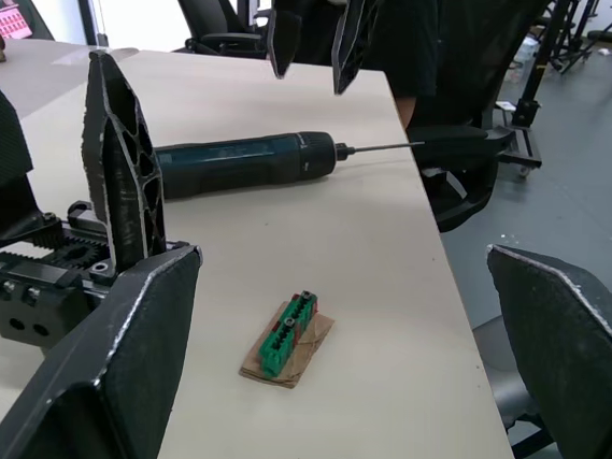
Is the small green-and-brown block at x=285, y=340 at a shallower depth than the spot at pixel x=83, y=154?
=> no
How far from the camera would you say the spot at pixel x=371, y=305 is, in mm? Answer in a sentence.
=> The range from the camera to the spot at pixel x=371, y=305 is 241mm.
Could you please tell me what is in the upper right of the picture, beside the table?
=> A black office chair
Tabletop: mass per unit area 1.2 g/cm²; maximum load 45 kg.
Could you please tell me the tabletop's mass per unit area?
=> 1.2 g/cm²
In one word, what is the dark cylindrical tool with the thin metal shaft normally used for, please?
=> Screwdriving
distance from camera to the spot at pixel x=25, y=182, in mm? Answer in a sentence.
=> The estimated depth of the spot at pixel x=25, y=182 from the camera is 169mm.
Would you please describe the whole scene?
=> A pale tabletop holds a small green piece with red parts on a scrap of brown cardboard, with a dark handheld tool lying behind it. Black gripper fingers and other mechanical parts appear around the edges. Black chairs and a grey floor can be seen beyond the table.
